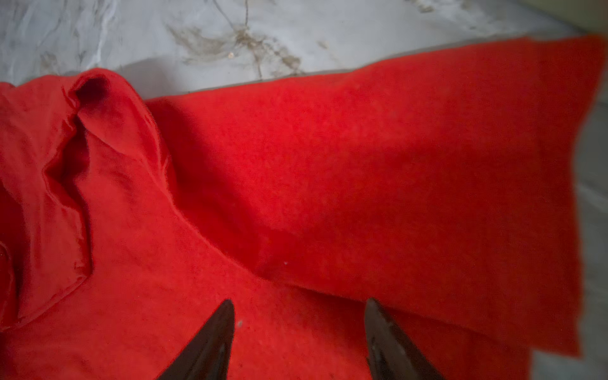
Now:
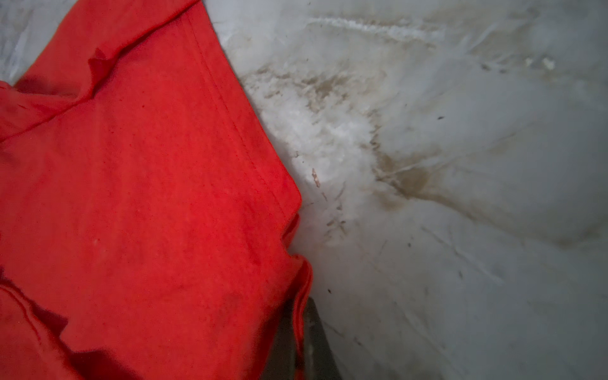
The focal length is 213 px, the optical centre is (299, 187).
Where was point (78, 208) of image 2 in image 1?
[171, 239]
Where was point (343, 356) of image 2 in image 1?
out of view
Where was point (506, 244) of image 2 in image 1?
out of view
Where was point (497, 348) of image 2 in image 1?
out of view
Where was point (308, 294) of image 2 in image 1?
moved
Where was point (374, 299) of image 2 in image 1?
out of view
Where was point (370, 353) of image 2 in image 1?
out of view
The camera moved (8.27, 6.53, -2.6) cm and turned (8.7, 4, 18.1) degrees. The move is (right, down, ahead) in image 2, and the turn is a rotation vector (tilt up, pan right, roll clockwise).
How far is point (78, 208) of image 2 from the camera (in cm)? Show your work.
Match in image 1: (171, 239)
Lens distortion: small
Corrected for the turn = (171, 239) rotated by (-8.7, -4, -18.1) degrees = (171, 323)
Parallax in y = 323 - 208 = 115 px
Pixels from centre = 323 - 187 = 136 px
Depth = (focal length × move down - pixels from centre × move ahead) / parallax = (213 × 6.53 - 136 × (-2.6)) / 115 = (1390.89 - (-353.6)) / 115 = 1744.49 / 115 = 15.2 cm
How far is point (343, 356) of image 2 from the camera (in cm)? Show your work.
Match in image 1: out of view, so can't triangulate
Depth by eye ≈ 8.9 cm
